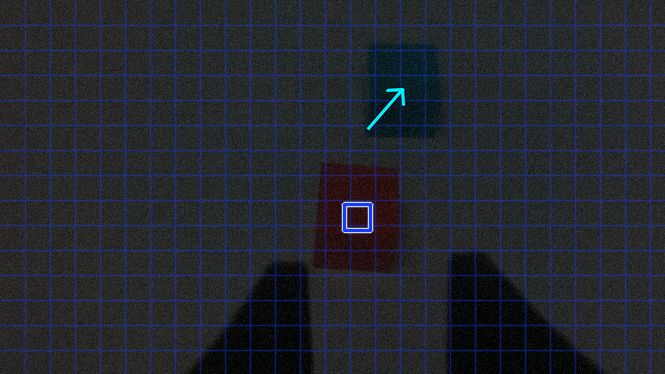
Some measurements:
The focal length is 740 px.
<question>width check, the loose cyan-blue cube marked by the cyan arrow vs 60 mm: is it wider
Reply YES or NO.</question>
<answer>NO.</answer>
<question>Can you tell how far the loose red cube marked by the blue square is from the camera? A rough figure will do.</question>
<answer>362 mm.</answer>
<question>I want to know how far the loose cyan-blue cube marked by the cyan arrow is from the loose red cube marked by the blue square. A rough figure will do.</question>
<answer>84 mm.</answer>
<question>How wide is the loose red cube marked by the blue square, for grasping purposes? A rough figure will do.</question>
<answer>41 mm.</answer>
